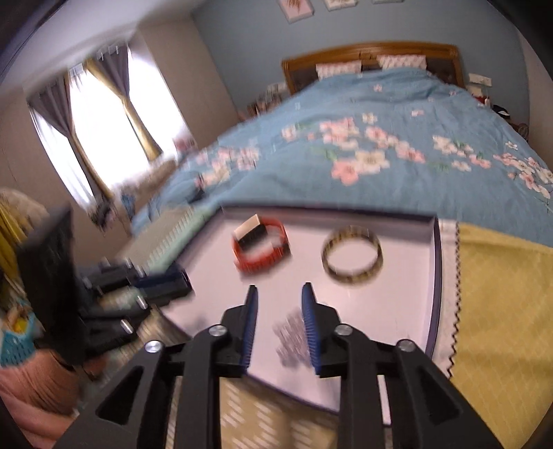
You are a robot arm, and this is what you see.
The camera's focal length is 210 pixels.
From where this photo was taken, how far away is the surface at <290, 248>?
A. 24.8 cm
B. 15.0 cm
A
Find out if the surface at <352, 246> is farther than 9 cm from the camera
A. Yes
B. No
A
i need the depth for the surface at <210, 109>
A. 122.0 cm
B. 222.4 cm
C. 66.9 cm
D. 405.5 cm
B
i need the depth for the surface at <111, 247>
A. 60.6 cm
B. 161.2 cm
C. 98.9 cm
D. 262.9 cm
B
